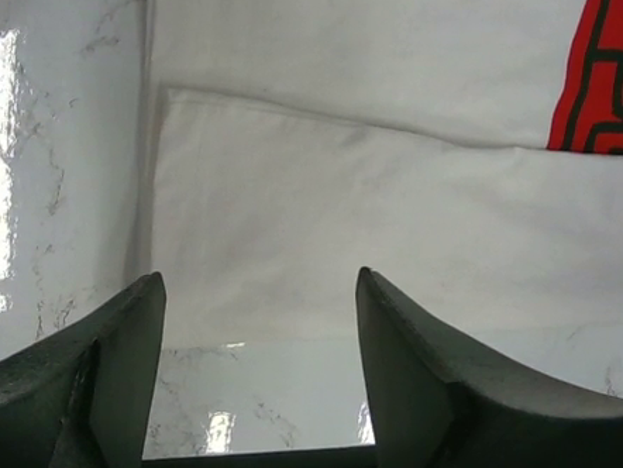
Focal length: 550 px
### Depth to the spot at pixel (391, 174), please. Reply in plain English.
The range from the camera to the spot at pixel (391, 174) is 29.1 centimeters.

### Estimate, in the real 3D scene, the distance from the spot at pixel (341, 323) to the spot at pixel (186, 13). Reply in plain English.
The spot at pixel (186, 13) lies at a distance from the spot at pixel (341, 323) of about 18.0 centimeters.

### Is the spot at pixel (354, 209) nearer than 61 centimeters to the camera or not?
Yes.

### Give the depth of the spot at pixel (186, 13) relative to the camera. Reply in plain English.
Measured from the camera, the spot at pixel (186, 13) is 22.8 centimeters away.

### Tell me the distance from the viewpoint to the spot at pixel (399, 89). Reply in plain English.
The depth of the spot at pixel (399, 89) is 27.7 centimeters.

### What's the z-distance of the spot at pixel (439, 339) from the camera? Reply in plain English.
The camera is separated from the spot at pixel (439, 339) by 9.9 centimeters.

